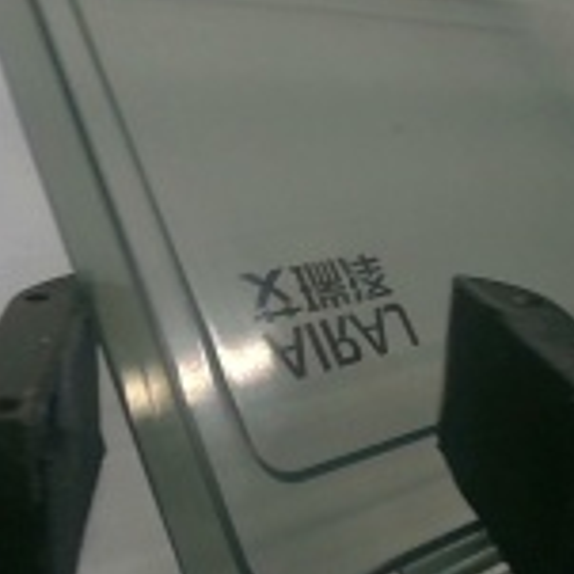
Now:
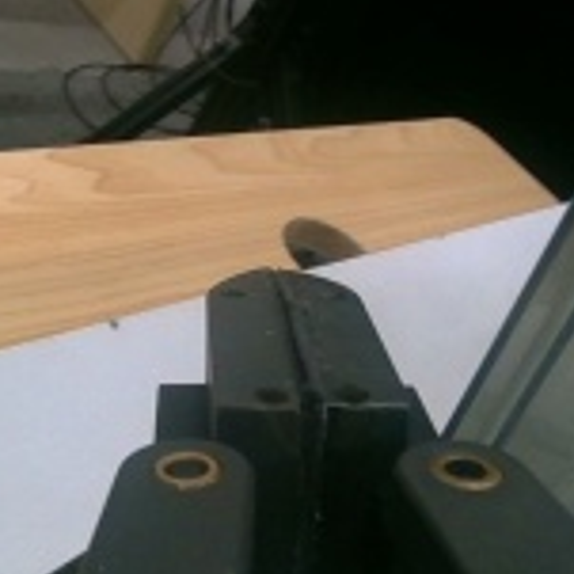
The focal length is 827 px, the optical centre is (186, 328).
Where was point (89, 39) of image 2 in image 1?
out of view
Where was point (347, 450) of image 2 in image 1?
on the gripper
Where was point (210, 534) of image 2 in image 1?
on the gripper
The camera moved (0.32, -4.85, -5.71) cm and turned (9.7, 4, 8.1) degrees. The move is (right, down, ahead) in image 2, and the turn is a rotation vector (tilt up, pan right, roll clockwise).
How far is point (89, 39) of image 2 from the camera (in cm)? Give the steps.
In image 1: out of view, so can't triangulate
Depth ≈ 179.8 cm
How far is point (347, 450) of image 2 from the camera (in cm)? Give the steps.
In image 1: it moves with the camera, so can't triangulate
Depth ≈ 8.2 cm
